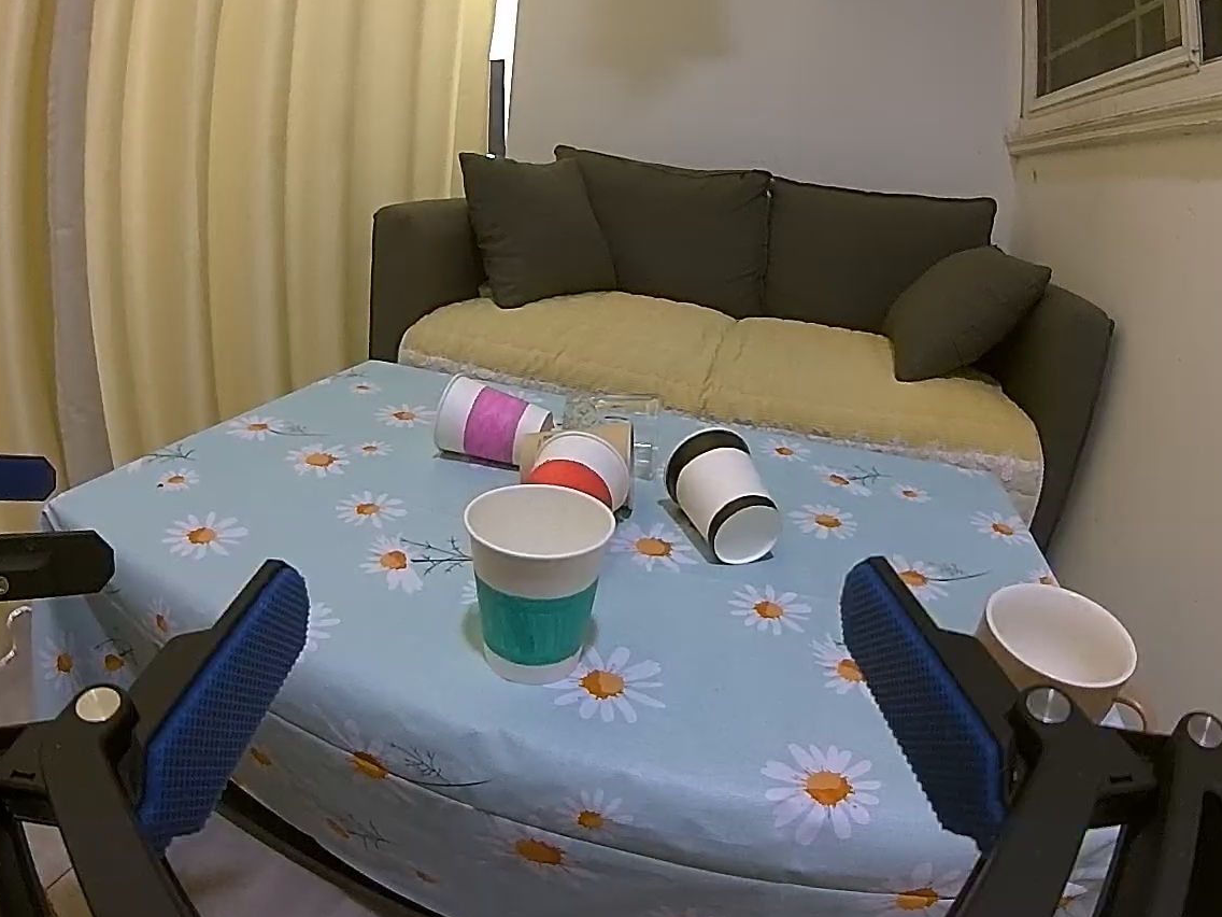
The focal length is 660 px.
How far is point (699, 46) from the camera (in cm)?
153.8
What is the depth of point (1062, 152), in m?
1.028
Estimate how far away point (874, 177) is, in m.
1.470
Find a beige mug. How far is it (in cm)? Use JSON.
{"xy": [1057, 651], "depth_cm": 26.1}
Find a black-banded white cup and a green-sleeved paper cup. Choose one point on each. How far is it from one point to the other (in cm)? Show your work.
Black-banded white cup: pixel (724, 495), depth ≈ 45.3 cm
Green-sleeved paper cup: pixel (538, 581), depth ≈ 29.9 cm
Difference across the image ≈ 12.4 cm
Depth difference = 45.3 - 29.9 = 15.4 cm
Straight-line distance = √(difference across the image² + depth difference²) = √(12.4² + 15.4²) = 19.8 cm
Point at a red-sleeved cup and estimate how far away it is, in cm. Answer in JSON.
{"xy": [579, 468], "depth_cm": 45.3}
